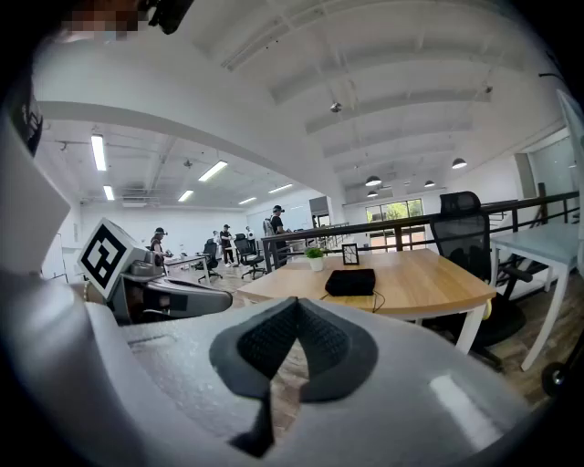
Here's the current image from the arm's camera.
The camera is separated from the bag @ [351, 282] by 0.623 m.
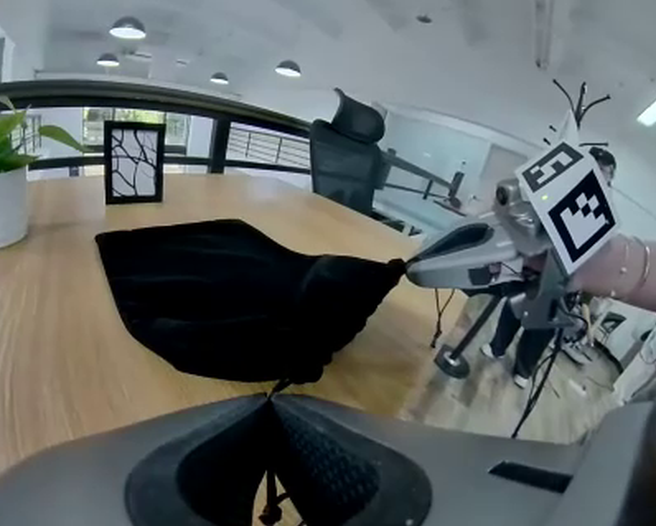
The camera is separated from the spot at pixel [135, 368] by 0.130 m.
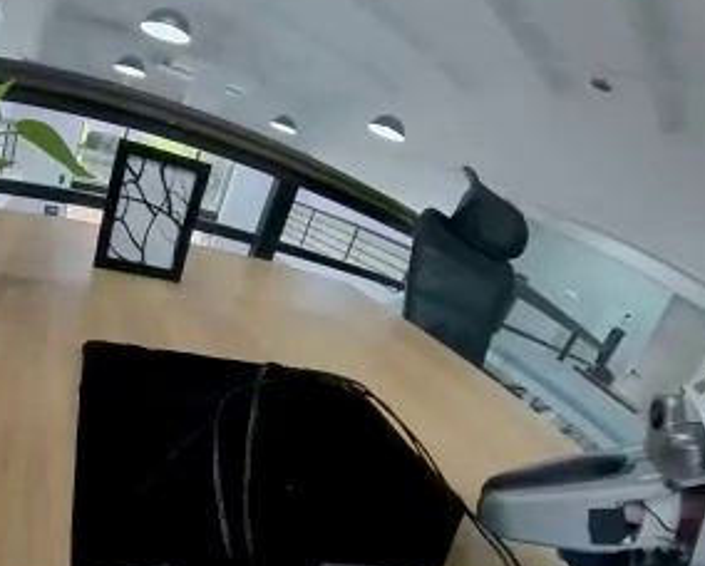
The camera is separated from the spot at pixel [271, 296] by 0.567 m.
